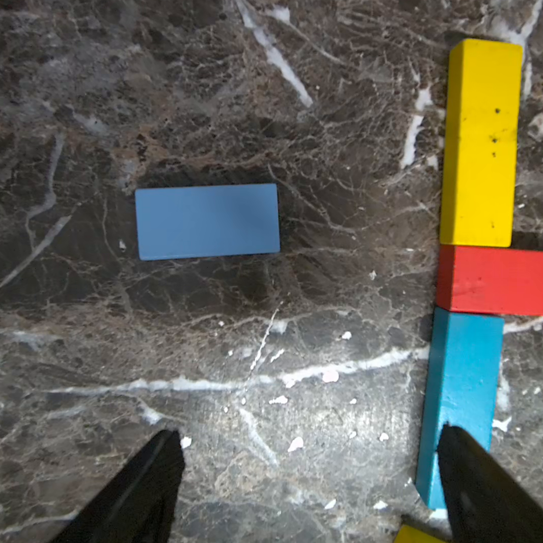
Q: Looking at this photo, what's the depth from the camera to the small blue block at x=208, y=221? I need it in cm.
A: 14.9 centimeters or so.
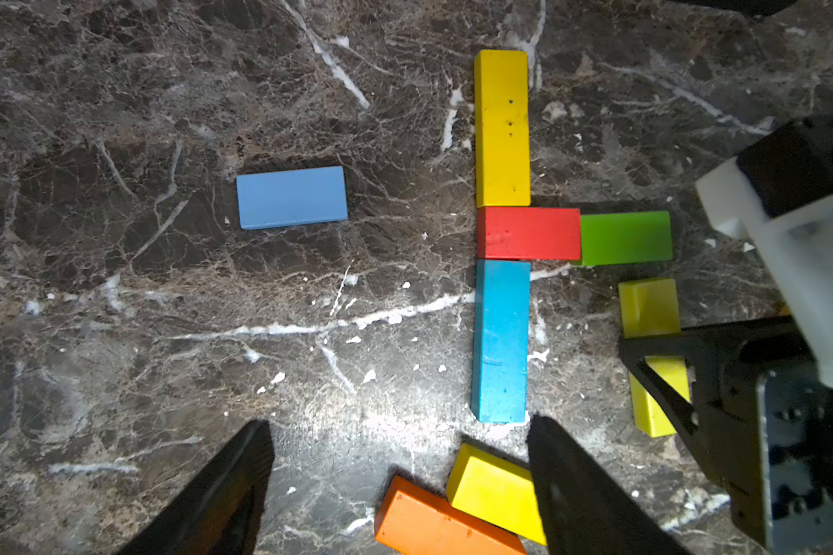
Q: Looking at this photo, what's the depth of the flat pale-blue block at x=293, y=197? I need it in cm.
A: 19.9 centimeters or so.
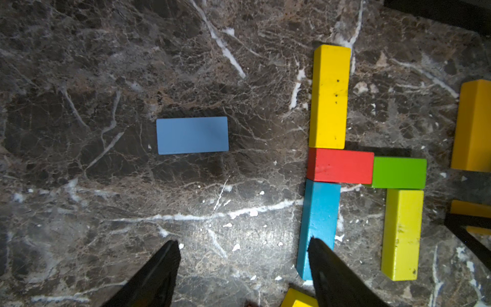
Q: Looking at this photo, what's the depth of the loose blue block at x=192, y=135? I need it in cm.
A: 14.9 centimeters or so.
